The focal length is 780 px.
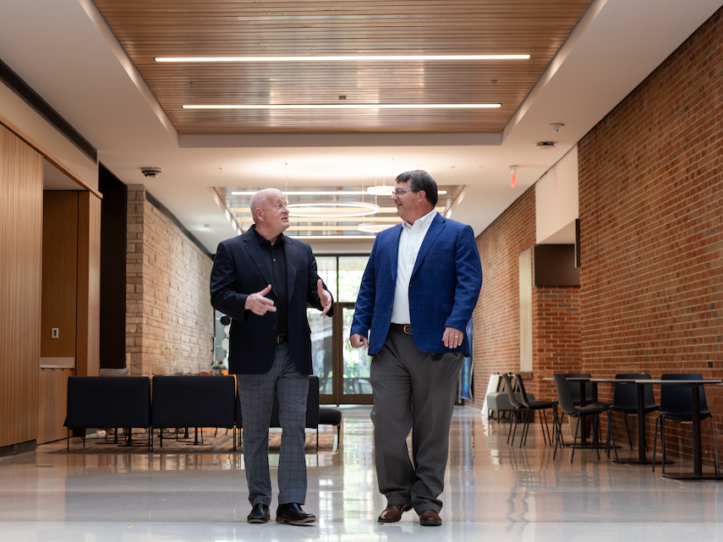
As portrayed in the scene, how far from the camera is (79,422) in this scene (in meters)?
7.47

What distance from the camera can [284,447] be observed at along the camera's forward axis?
137 inches

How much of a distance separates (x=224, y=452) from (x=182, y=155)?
15.0 feet

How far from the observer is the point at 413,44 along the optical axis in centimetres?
731

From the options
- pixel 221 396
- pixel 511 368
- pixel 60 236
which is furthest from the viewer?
pixel 511 368

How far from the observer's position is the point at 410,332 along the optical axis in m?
3.56

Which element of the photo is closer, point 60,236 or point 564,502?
point 564,502

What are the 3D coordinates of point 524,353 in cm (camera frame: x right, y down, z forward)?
(276, 139, 1328)

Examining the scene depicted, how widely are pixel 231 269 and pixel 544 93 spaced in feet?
18.5

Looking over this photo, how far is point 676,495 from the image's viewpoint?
4621mm

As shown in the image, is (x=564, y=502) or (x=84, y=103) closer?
(x=564, y=502)

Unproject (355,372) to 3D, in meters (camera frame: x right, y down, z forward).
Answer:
(-0.15, 2.58, 19.85)

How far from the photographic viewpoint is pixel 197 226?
15.8m

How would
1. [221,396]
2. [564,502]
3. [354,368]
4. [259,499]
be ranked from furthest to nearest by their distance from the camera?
[354,368] > [221,396] > [564,502] > [259,499]

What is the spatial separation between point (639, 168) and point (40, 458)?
21.4 feet

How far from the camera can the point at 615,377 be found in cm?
820

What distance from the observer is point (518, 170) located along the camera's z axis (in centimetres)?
1172

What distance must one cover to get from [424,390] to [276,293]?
2.66 feet

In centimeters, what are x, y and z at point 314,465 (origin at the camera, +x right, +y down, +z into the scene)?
(-38, 155, 621)

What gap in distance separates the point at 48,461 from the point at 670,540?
5.36 meters

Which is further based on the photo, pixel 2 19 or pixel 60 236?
pixel 60 236

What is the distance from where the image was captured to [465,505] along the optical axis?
13.5 ft

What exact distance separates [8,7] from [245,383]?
425 centimetres
